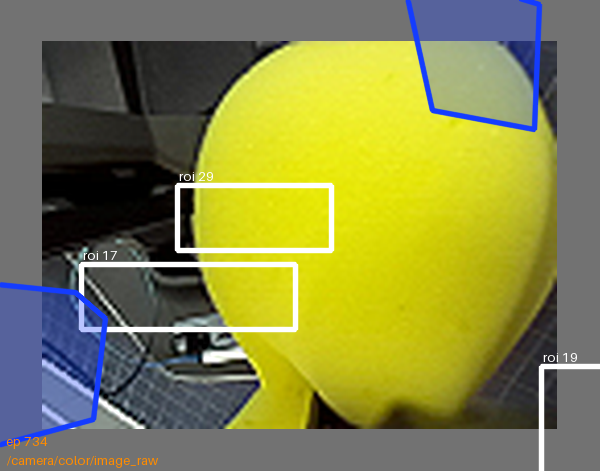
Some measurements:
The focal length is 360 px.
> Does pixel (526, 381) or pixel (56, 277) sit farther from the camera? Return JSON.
{"estimate": "pixel (56, 277)"}
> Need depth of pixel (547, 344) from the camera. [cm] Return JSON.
{"estimate_cm": 66.4}
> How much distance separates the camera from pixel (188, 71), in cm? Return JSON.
{"estimate_cm": 45.3}
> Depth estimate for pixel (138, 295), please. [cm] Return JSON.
{"estimate_cm": 46.8}
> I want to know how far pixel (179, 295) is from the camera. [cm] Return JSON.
{"estimate_cm": 44.6}
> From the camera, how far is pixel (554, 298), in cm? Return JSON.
{"estimate_cm": 64.5}
